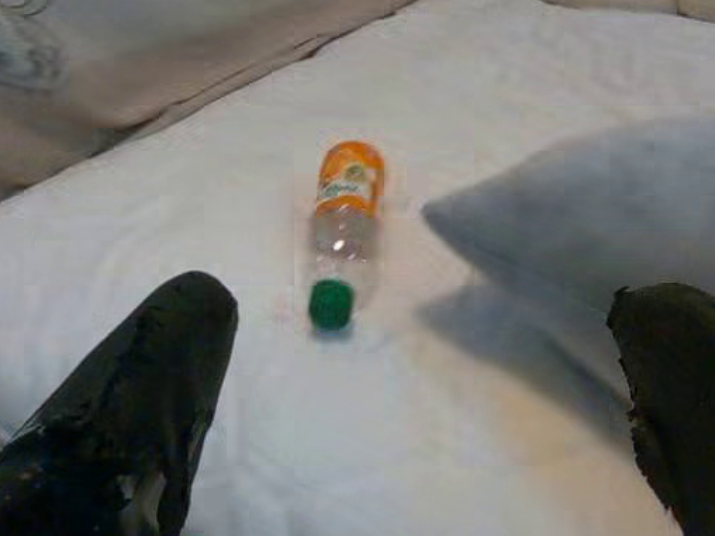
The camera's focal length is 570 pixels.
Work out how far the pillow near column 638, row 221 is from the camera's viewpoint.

Depth: 27.5 centimeters.

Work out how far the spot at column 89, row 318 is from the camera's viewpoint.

Depth: 41.9 centimeters.

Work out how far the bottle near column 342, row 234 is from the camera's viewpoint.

Depth: 42.7 centimeters.

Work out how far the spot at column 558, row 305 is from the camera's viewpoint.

Depth: 30.7 centimeters.

